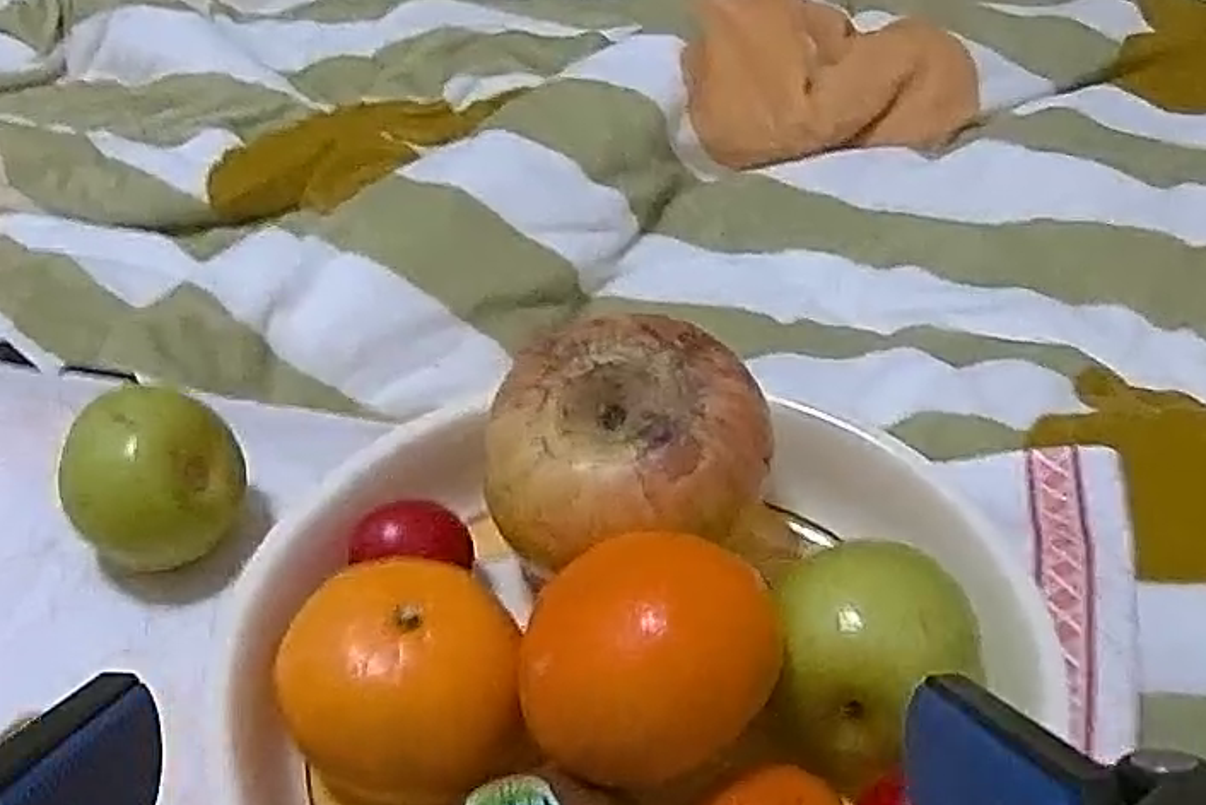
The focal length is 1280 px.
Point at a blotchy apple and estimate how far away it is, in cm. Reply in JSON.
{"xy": [620, 440], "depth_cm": 29.7}
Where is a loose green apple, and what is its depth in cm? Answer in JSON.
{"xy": [149, 472], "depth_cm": 33.4}
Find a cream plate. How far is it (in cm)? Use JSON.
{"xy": [948, 515], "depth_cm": 31.6}
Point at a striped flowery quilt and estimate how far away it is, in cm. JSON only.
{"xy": [506, 106], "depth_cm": 81.5}
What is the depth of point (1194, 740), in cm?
41.9
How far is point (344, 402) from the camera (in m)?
0.667
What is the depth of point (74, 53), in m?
0.993
